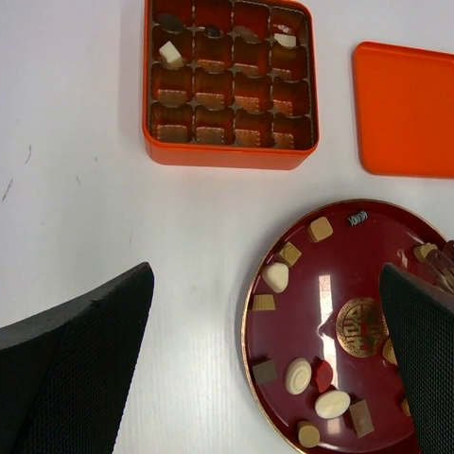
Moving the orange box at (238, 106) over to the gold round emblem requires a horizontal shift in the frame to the right.
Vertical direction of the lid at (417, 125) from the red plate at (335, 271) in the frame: up
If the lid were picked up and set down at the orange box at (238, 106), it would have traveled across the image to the left.
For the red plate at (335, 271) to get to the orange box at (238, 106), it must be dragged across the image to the left.
